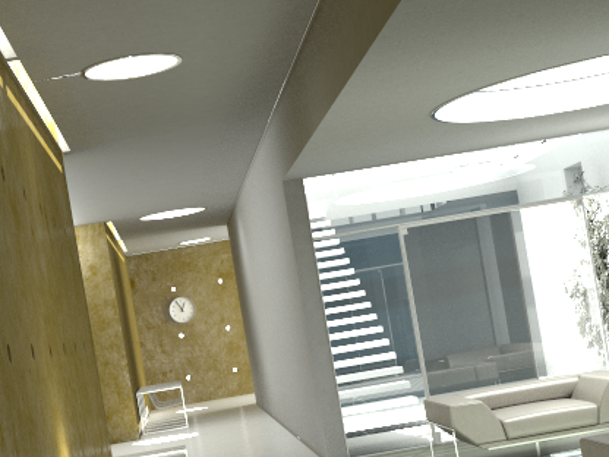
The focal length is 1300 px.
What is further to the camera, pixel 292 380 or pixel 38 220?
pixel 292 380

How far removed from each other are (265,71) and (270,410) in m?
10.6

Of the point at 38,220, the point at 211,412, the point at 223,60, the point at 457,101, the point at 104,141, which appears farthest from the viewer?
the point at 211,412

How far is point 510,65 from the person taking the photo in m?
8.11

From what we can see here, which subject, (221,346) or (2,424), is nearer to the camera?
(2,424)

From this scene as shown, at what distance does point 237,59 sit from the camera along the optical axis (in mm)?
9458

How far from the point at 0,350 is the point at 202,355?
21438 millimetres

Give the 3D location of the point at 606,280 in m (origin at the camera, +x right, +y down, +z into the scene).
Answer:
(3.21, 0.56, 14.04)

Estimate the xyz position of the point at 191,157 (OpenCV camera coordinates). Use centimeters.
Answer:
(-123, -76, 1410)

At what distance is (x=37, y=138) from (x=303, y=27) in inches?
93.5

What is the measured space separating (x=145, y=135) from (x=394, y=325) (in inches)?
116

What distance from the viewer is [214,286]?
89.6 ft

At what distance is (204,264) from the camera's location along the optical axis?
27.3 m

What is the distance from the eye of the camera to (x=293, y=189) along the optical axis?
12.4 metres

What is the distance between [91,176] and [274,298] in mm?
2758

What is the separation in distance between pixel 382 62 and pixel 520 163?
5.61m

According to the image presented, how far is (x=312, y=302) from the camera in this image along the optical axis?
485 inches

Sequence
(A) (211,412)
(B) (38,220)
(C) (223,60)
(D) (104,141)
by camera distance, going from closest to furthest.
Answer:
1. (B) (38,220)
2. (C) (223,60)
3. (D) (104,141)
4. (A) (211,412)

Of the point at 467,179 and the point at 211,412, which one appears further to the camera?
the point at 211,412

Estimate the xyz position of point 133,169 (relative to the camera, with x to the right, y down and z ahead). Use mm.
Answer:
(-1869, -646, 14222)

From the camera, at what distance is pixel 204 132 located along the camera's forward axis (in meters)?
12.5

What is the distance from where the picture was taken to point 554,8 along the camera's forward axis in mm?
6644

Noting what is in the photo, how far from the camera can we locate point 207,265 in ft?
89.6
